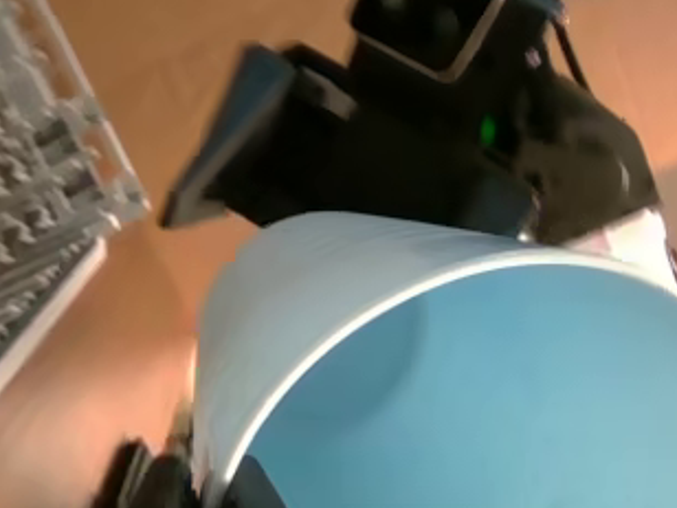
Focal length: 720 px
Input: Tell me: pixel (623, 462) or pixel (379, 487), which is nearer the camera?
Output: pixel (623, 462)
Input: Given pixel (38, 227) and pixel (126, 297), return the one closer to the camera.
Output: pixel (38, 227)
Input: Please determine how far apart pixel (216, 89) and pixel (409, 390) are. Give it in m. Roughly is fine. Just the number.
Output: 0.84
Input: Would you say pixel (216, 89) is behind pixel (409, 390), depth-wise, from the camera's view? Write 1 for yes and 0 for no.
Output: 1
Input: Quick one: depth of pixel (401, 20)? Give it in m. Roughly is fine. Just the number.
Output: 0.24
Input: How far do you reckon pixel (379, 487) is from pixel (38, 227)? Give it in m. Roughly is fine. Just the number.
Output: 0.61
